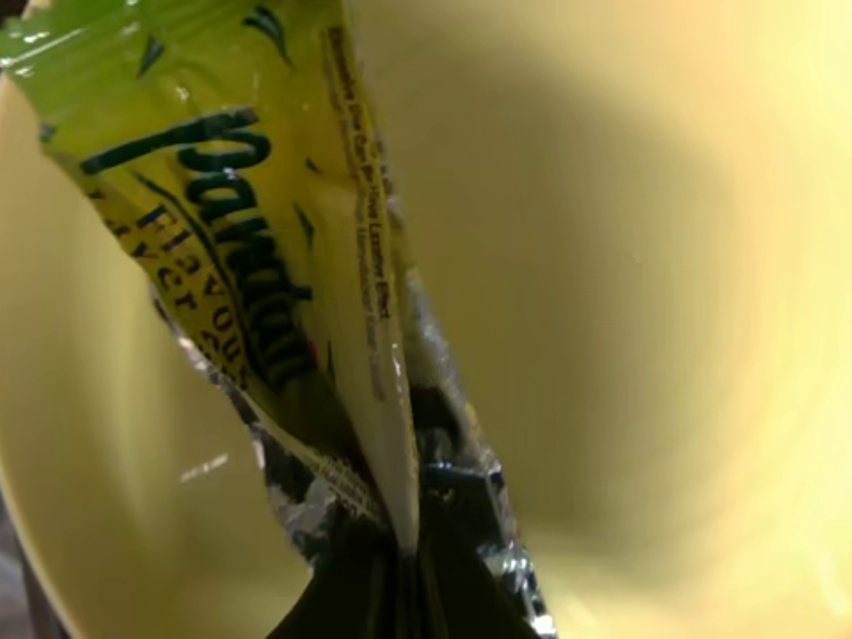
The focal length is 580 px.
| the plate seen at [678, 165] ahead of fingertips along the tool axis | 1 in |
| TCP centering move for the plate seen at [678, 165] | right: 2 in and up: 2 in |
